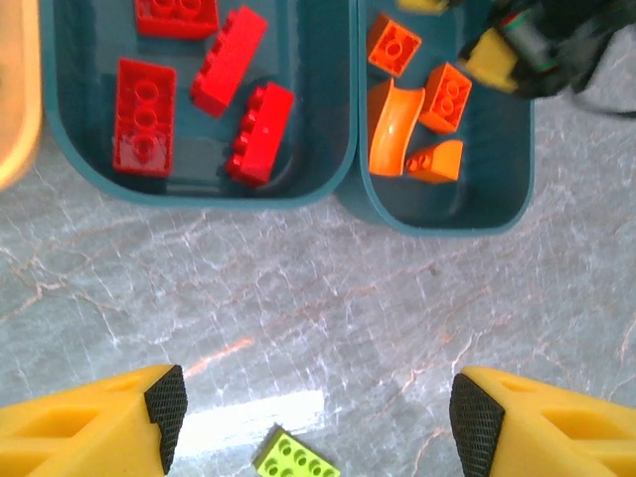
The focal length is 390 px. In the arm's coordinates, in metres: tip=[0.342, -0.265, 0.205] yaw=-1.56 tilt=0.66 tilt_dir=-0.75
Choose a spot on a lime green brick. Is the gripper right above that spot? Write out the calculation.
Lime green brick: pixel (285, 457)
Spot straight below the gripper: (188, 294)
Gap right in the image ≈ 0.064 m
Gap up in the image ≈ -0.122 m
Image right, in the arm's axes = (cos(yaw), sin(yaw)) = (cos(-1.56), sin(-1.56)) = (0.011, -1.000)
Image up, in the arm's axes = (-sin(yaw), cos(yaw)) = (1.000, 0.011)
Move = gap right × image right + gap up × image up = 0.064 × (0.011, -1.000) + (-0.122) × (1.000, 0.011) = (-0.121, -0.065) m
New position = tip + move = (0.342, -0.265) + (-0.121, -0.065) = (0.221, -0.330) m
Length of the move = √((-0.121)² + (-0.065)²) = 0.137 m
Lined up (within 0.02 m)? 0.137 ≥ 0.02, so no
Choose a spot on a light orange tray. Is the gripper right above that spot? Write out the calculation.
Light orange tray: pixel (27, 121)
Spot straight below the gripper: (188, 294)
Gap right in the image ≈ -0.079 m
Gap up in the image ≈ 0.090 m
Image right, in the arm's axes = (cos(yaw), sin(yaw)) = (cos(-1.56), sin(-1.56)) = (0.011, -1.000)
Image up, in the arm's axes = (-sin(yaw), cos(yaw)) = (1.000, 0.011)
Move = gap right × image right + gap up × image up = -0.079 × (0.011, -1.000) + 0.090 × (1.000, 0.011) = (0.089, 0.080) m
New position = tip + move = (0.342, -0.265) + (0.089, 0.080) = (0.431, -0.185) m
Length of the move = √(0.089² + 0.080²) = 0.120 m
Lined up (within 0.02 m)? 0.120 ≥ 0.02, so no
